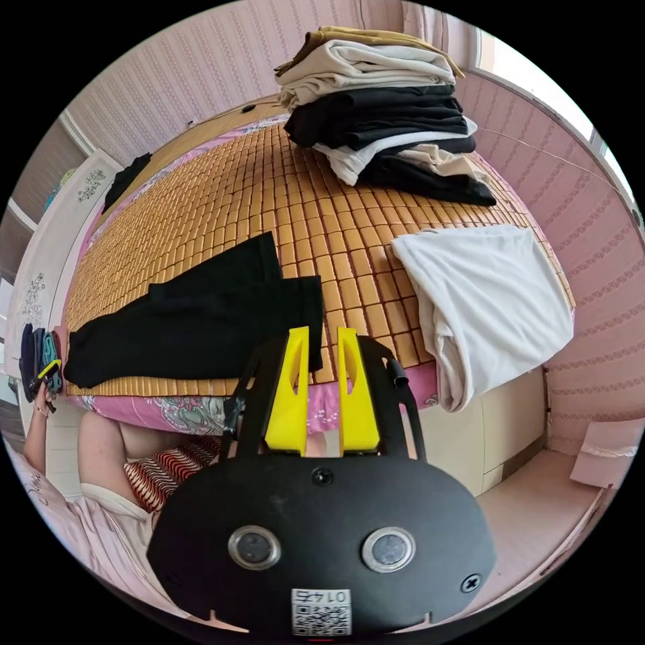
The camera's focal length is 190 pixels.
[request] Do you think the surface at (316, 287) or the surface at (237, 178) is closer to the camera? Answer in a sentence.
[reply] Pretty sure it's the surface at (316, 287).
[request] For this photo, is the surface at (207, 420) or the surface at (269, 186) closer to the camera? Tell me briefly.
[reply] Closer: the surface at (207, 420)
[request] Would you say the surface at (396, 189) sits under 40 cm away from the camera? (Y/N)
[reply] Y
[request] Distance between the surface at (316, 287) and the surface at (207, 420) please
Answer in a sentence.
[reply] I get 25.0 cm.
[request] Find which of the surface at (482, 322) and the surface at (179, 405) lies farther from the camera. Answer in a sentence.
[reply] The surface at (179, 405) sits farther back.
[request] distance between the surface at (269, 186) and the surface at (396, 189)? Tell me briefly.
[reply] 24.6 cm
